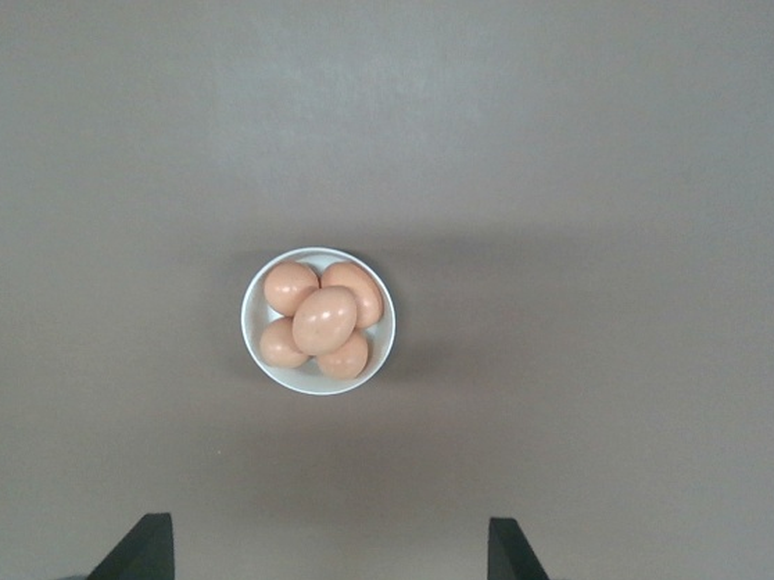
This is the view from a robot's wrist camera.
The white bowl located at (307, 380): still ahead of the fingertips after they advance 50 cm in the direction they face? Answer yes or no.
=> No.
Is the pointing axis of your fingers within 2 cm of the white bowl located at (307, 380)? Answer yes or no.
=> No.
Looking at the image, how far left or right of the fingertips is the orange-brown egg located at (291, 280)? Reply in plain English.
=> I'd say 4.6 cm left.
how far do the fingers have to go forward to get to the orange-brown egg located at (291, 280)
Reply in plain English.
=> 24.8 cm.
